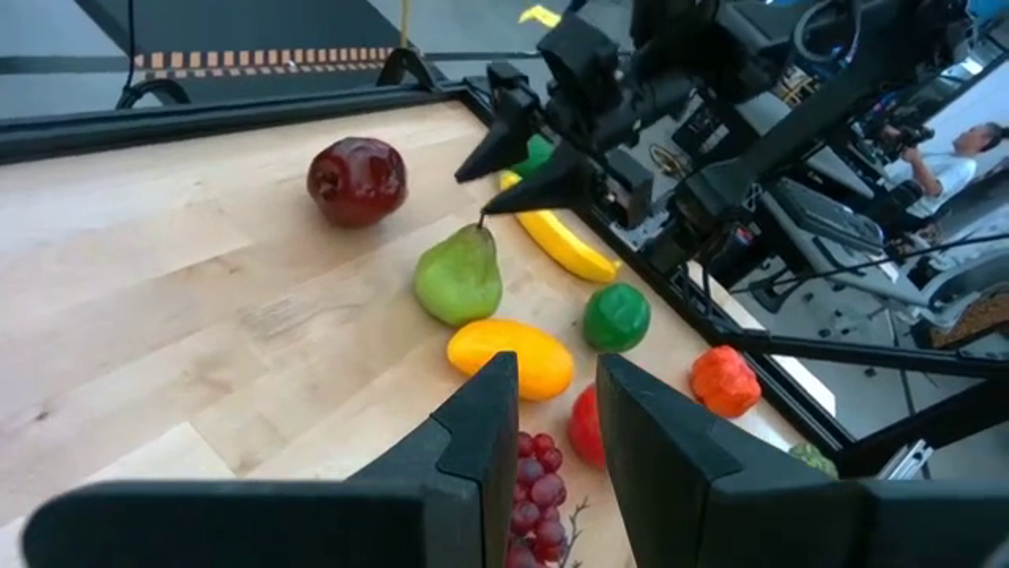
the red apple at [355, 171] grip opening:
7.8 cm
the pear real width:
7.0 cm
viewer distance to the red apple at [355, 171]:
40.5 cm
